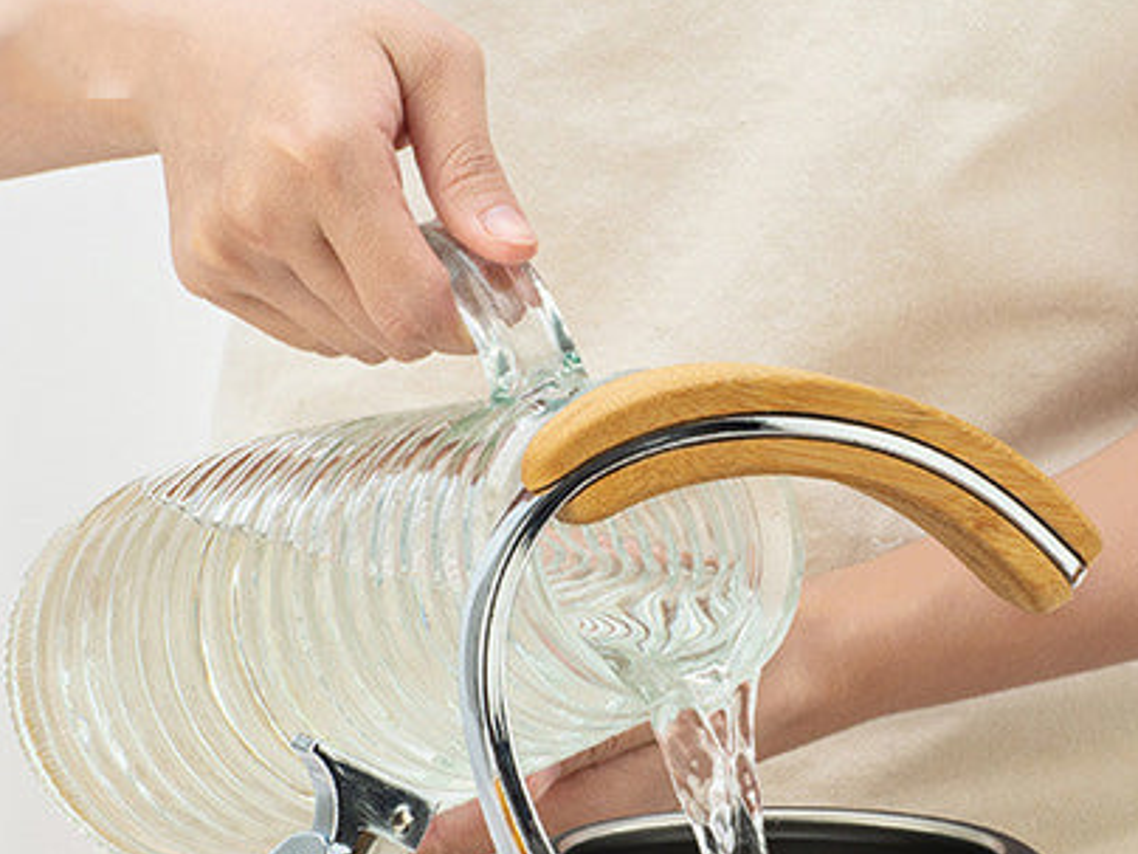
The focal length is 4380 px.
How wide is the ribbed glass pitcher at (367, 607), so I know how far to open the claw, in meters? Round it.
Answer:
0.15 meters.
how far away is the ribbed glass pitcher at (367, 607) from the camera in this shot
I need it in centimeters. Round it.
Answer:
112 centimeters.
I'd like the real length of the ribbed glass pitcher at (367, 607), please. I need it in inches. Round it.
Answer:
8 inches.
